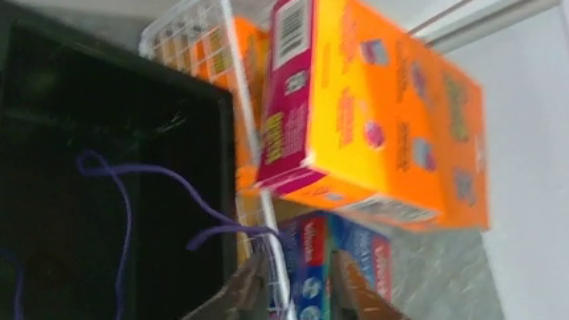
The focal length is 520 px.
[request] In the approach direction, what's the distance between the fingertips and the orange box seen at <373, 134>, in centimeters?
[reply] about 10.7 centimeters
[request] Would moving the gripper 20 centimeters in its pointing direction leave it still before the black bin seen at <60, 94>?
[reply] no
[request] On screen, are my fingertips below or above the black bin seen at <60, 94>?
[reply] below
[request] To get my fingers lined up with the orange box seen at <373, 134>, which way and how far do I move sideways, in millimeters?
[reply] right by 37 millimeters
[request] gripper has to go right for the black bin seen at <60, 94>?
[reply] no
